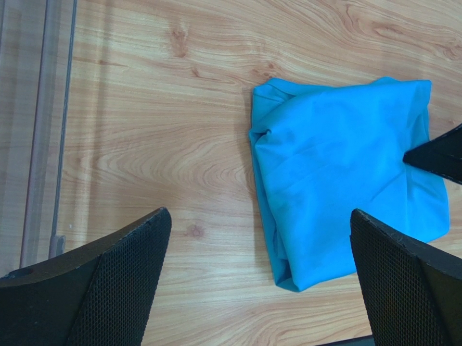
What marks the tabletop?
Wood grain with a few knots
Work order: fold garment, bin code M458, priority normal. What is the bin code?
M458
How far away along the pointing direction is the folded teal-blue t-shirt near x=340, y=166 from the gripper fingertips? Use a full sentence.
The approach-axis offset between the TCP and the folded teal-blue t-shirt near x=340, y=166 is 13 cm.
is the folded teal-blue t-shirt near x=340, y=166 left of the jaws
No
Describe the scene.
A folded piece of bright blue cloth lies on a light wood-look surface. Dark gripper parts reach in from the bottom of the view, and another black object touches the cloth at the right. A clear, transparent edge runs down the left side.
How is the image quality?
The photo is bright and evenly lit, with the main details clear enough to make out.
